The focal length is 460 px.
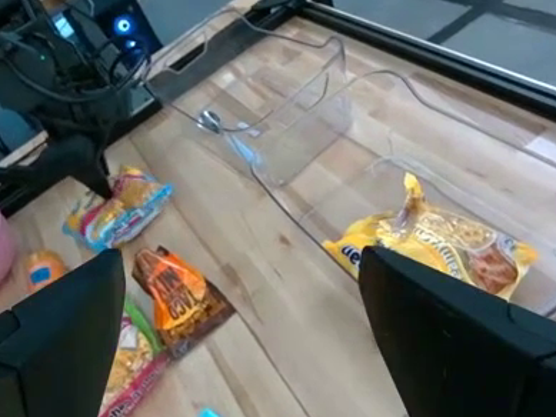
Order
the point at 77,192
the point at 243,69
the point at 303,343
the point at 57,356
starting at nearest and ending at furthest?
the point at 57,356, the point at 303,343, the point at 77,192, the point at 243,69

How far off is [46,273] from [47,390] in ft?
1.714

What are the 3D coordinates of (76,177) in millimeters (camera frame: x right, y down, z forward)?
(-245, -37, 539)

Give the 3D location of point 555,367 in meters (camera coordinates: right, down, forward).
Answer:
(0.035, 0.021, 0.066)

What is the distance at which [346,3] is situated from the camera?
2410mm

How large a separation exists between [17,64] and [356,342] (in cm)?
40.0

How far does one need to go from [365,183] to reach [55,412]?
472mm

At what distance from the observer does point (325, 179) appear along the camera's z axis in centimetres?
54.1

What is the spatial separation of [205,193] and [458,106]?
12.14 inches

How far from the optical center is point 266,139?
2.001 ft

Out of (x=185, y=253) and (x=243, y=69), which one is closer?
(x=185, y=253)

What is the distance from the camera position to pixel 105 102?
51.0 cm

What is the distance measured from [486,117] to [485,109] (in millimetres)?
15

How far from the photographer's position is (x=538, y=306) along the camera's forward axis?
392mm

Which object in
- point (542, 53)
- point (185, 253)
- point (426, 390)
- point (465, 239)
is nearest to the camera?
point (426, 390)

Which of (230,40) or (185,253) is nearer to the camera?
(185,253)

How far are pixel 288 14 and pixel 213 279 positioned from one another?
496 millimetres

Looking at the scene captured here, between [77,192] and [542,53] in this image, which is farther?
[542,53]

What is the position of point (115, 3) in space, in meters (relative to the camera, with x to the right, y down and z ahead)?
(-0.718, -0.908, 1.951)

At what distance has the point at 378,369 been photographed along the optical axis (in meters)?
0.395

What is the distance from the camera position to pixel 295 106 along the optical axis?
24.87 inches

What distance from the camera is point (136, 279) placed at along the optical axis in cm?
50.6

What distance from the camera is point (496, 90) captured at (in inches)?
21.07
